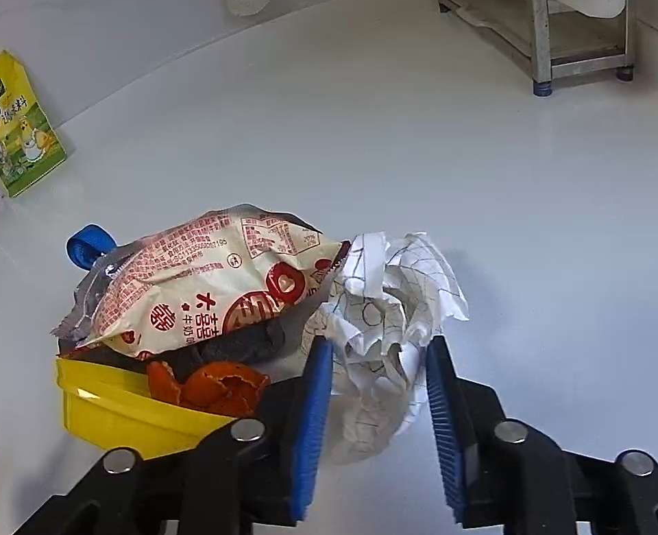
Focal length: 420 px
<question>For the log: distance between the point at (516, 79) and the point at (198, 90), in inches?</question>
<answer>13.2 inches</answer>
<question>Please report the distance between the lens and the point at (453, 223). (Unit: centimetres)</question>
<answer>18.8 centimetres</answer>
